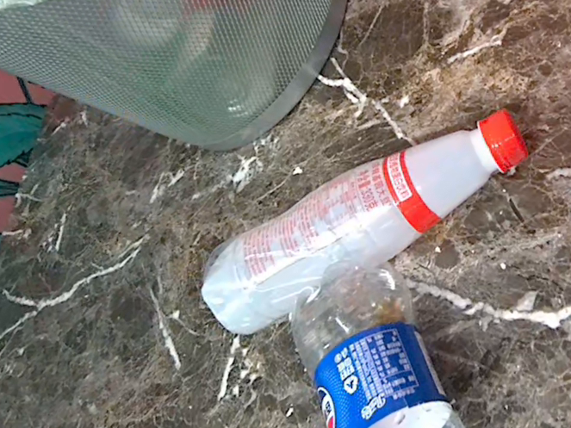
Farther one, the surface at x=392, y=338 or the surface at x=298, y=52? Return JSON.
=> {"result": "surface at x=298, y=52"}
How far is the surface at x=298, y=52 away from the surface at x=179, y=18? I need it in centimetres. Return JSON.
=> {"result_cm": 9.0}
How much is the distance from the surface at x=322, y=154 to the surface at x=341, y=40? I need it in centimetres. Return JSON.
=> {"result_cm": 9.6}
